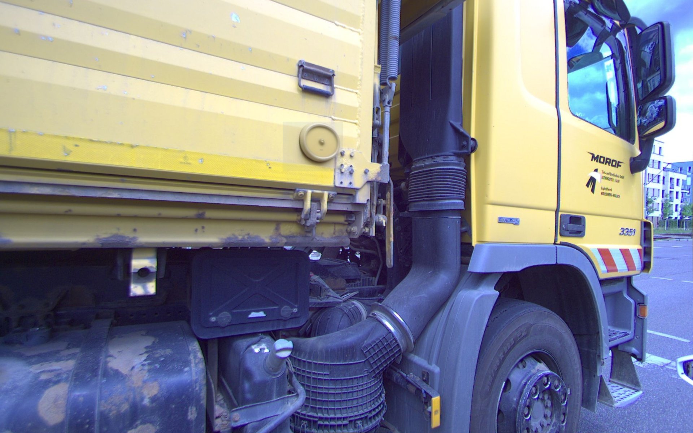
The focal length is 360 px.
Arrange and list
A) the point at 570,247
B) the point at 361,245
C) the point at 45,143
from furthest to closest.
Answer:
the point at 361,245 → the point at 570,247 → the point at 45,143

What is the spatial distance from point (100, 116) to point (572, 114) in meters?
2.23

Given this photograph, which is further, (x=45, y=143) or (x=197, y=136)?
(x=197, y=136)

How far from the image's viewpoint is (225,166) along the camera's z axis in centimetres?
134

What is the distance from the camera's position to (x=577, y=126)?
2.01 metres

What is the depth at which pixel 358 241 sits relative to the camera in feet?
8.93

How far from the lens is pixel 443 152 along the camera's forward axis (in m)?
1.62

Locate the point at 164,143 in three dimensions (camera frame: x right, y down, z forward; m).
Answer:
(-0.64, -0.25, 1.23)

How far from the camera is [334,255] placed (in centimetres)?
328

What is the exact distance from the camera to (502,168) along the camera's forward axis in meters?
1.48

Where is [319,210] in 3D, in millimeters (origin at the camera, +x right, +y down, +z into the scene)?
(-104, -30, 1243)

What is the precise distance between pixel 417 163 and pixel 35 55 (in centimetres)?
138

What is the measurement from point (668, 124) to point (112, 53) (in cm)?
277

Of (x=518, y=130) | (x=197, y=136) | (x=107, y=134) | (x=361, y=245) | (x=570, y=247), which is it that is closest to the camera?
(x=107, y=134)

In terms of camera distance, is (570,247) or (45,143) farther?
(570,247)

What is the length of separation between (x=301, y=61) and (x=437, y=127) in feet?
2.57

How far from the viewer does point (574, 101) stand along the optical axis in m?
1.88

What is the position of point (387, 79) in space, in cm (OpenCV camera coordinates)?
(14, -47, 125)

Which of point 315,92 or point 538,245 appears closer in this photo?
point 315,92

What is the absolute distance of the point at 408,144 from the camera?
5.92 feet

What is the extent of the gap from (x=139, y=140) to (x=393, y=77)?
86cm

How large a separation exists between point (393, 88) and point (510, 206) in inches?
32.7

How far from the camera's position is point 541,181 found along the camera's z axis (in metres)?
1.72
